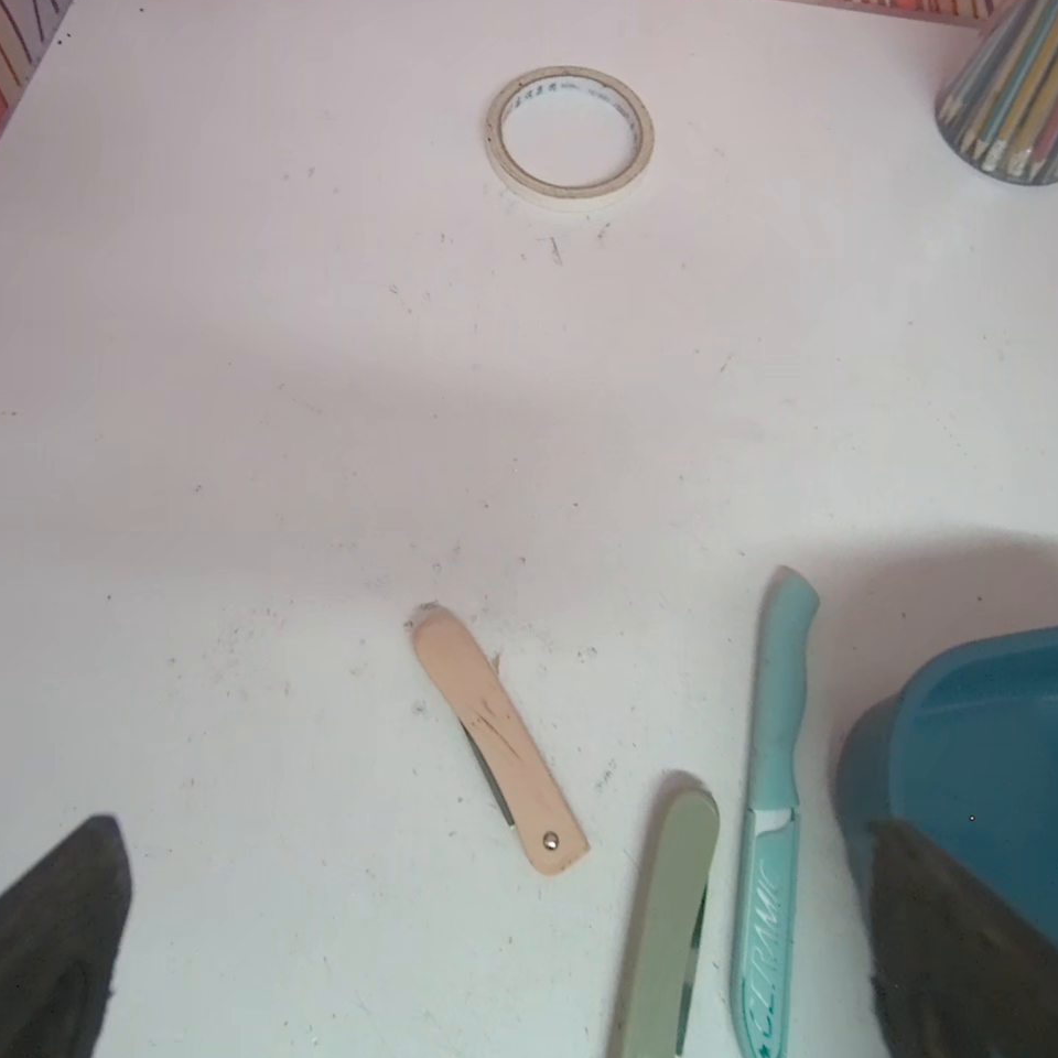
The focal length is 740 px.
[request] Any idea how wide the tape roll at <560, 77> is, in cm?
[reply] It's about 9.1 cm across.
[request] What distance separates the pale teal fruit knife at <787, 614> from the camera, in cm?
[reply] Close to 30.0 cm.
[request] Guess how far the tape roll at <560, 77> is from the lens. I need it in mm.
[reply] The depth is 418 mm.
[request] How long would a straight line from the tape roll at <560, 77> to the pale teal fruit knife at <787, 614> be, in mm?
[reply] They're about 294 mm apart.
